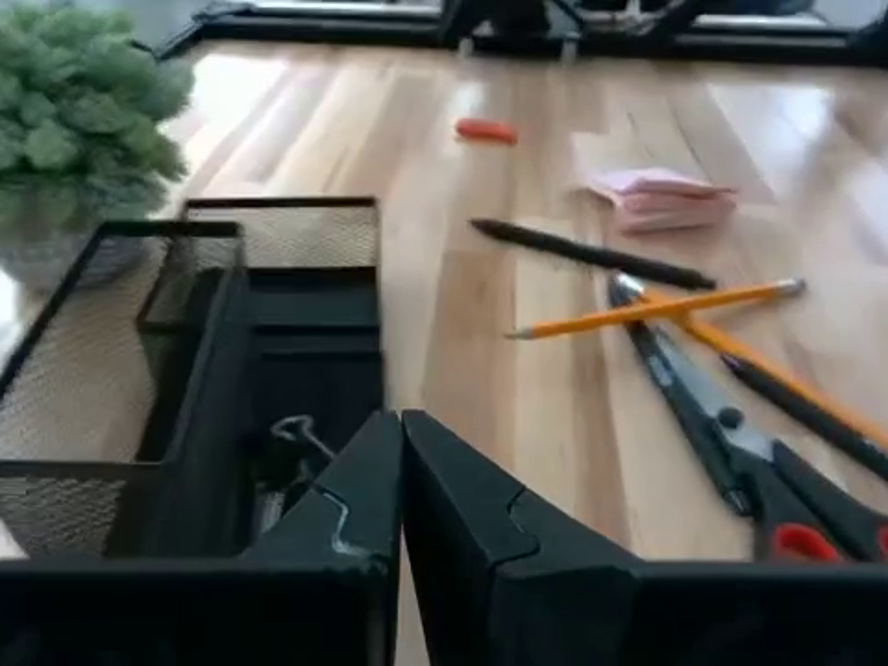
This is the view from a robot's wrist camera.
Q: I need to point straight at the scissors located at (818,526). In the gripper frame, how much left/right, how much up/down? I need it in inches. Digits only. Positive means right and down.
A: 6.3, 3.3
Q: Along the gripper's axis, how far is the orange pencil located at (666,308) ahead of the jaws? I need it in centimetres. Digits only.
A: 20.0
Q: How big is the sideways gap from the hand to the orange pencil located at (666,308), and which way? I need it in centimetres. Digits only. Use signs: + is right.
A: 15.1
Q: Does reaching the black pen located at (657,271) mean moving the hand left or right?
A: right
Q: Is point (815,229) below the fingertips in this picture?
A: no
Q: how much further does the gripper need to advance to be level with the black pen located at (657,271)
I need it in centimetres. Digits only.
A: 24.0
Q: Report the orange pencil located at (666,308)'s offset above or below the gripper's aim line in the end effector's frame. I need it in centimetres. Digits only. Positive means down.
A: 3.6
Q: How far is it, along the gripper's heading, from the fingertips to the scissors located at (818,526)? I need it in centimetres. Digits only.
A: 8.6
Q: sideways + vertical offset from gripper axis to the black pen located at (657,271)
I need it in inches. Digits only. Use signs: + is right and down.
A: 6.4, 1.0
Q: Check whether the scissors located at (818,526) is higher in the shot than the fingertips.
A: no
